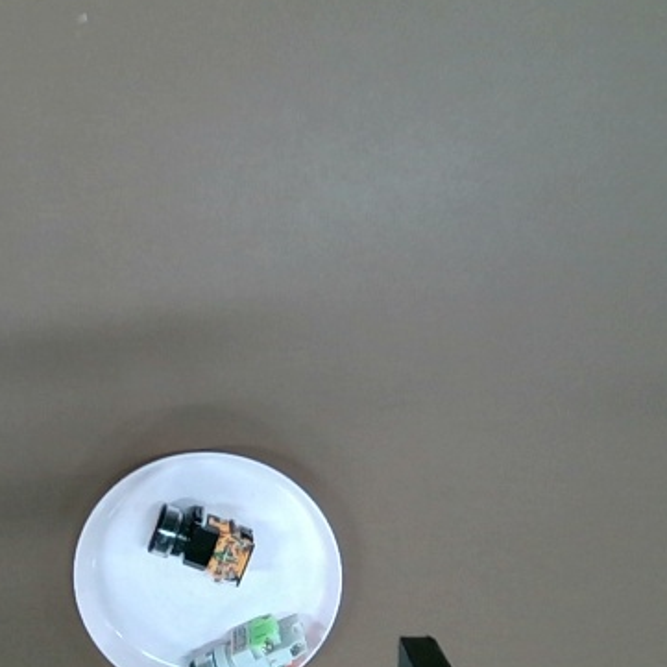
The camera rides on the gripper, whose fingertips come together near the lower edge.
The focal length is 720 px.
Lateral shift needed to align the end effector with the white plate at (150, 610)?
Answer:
Left by 0.046 meters.
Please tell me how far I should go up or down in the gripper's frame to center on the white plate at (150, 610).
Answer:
Down by 0.134 meters.
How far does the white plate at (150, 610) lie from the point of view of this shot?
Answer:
0.508 meters.
